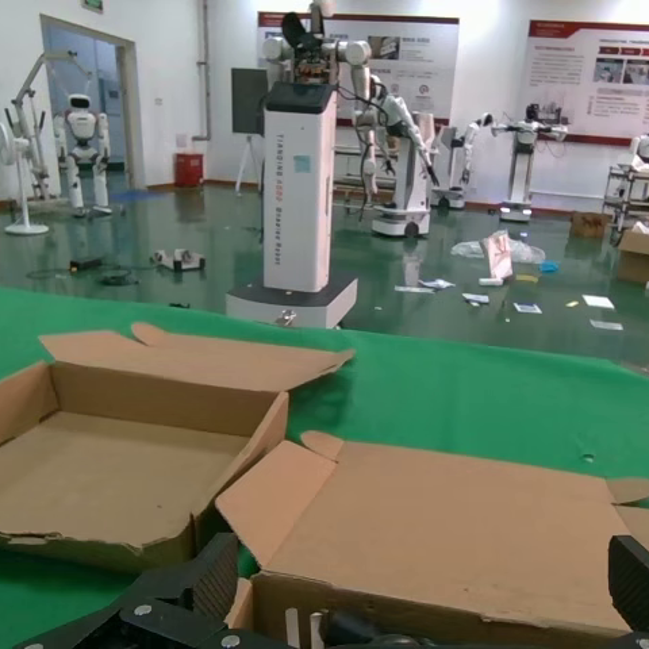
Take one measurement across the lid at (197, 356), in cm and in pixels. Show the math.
Actual size ≈ 30.9 cm
Edge pixels: (41, 336), (326, 373)
Size in the image = sqrt((326 - 41)^2 + (373 - 336)^2) = 287 px
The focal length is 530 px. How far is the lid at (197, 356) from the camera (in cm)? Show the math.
Distance = focal length * actual size / size in the image = 530 * 30.9 / 287 = 57.1 cm
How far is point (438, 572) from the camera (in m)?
0.313
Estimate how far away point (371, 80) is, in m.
2.663
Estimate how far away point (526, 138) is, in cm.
659.9
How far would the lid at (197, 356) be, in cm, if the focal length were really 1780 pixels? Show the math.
Distance = focal length * actual size / size in the image = 1780 * 30.9 / 287 = 191.6 cm
